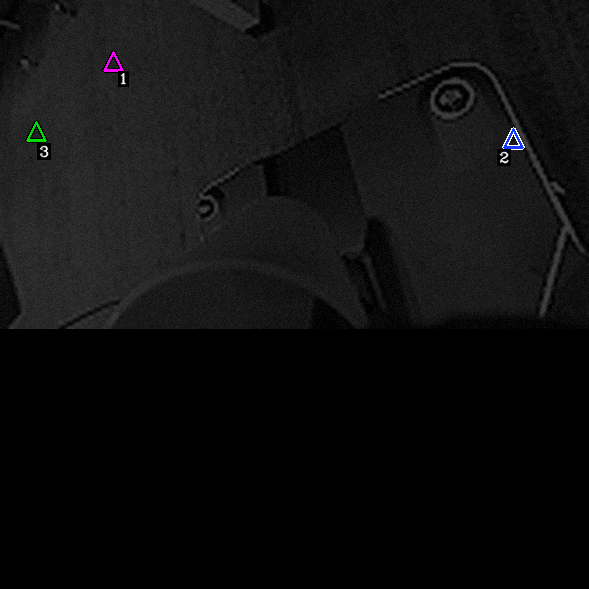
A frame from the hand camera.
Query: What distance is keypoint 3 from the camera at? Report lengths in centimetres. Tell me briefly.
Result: 211 centimetres or so.
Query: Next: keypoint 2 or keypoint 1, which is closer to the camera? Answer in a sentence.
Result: Keypoint 2 is in front.
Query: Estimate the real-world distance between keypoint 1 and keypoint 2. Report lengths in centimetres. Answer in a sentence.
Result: It comes to 177 centimetres.
